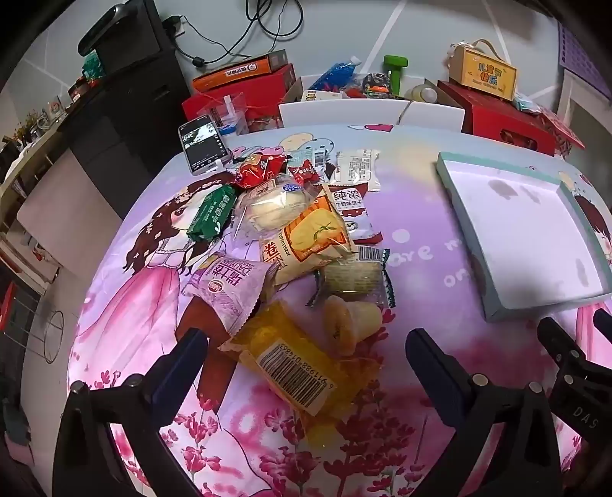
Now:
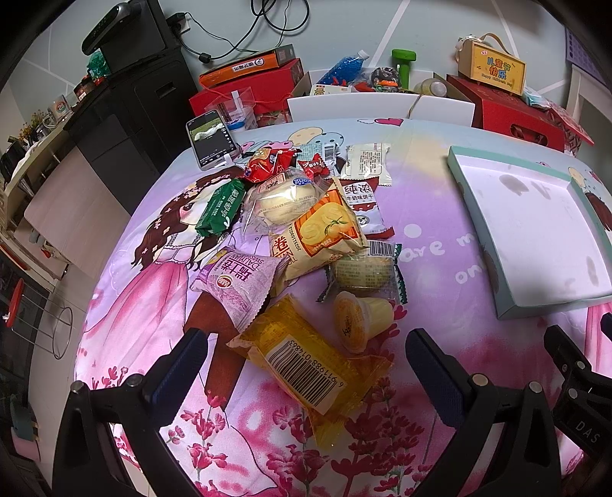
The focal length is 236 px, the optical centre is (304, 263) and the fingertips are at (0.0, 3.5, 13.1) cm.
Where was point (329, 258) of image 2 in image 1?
[318, 263]
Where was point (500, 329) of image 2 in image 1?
[489, 331]
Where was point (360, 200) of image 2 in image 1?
[349, 206]
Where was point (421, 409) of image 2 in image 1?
[412, 410]
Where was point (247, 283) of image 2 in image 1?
[238, 287]
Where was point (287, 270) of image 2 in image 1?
[276, 275]
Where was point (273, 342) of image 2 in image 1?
[264, 345]
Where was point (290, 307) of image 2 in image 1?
[280, 311]
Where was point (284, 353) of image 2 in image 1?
[274, 356]
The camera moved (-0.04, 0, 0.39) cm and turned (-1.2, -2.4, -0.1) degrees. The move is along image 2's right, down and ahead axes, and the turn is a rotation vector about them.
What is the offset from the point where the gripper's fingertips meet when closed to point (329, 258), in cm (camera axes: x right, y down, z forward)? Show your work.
Same point in image 1: (318, 263)
Lens distortion: small
Corrected for the turn = (318, 263) rotated by (1.2, 2.4, 0.1) degrees = (328, 258)
Parallax in x = 328 - 329 = -1 px, too small to triangulate
Estimated depth: about 19.0 cm
Right of the camera = (x - centre x) * depth / focal length = (329 - 304) * 19.0 / 236 = 2.0 cm
Down from the camera = (y - centre y) * depth / focal length = (258 - 263) * 19.0 / 236 = -0.4 cm
Offset = (right, down, depth) - fingertips = (2.0, -0.4, 19.0) - (0.0, 3.5, 13.1) = (2.0, -3.9, 5.9) cm
Between the fingers? no
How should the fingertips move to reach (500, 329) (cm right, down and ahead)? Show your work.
Same point in image 1: (489, 331)
Lens distortion: too large to triangulate
Estimated depth: about 15.0 cm
Right of the camera: about 17.5 cm
Down from the camera: about 6.0 cm
Offset = (right, down, depth) - fingertips = (17.5, 6.0, 15.0) - (0.0, 3.5, 13.1) = (17.5, 2.5, 1.9) cm
Between the fingers? no
